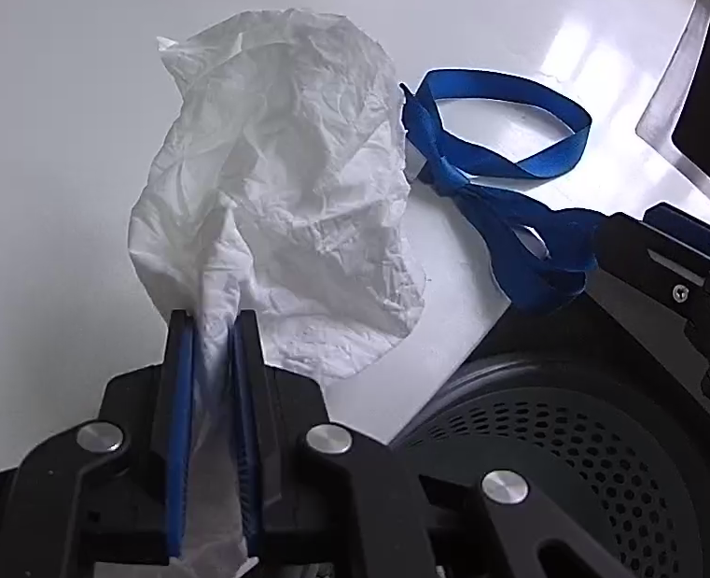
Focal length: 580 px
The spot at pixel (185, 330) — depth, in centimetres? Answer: Around 10.6 centimetres
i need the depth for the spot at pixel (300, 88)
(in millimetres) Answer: Around 130 millimetres
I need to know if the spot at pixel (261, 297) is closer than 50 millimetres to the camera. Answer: No
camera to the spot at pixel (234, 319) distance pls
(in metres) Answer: Around 0.115 metres
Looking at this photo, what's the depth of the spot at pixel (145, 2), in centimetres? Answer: Around 25.3 centimetres
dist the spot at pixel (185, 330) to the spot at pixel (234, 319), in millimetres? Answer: Around 12 millimetres
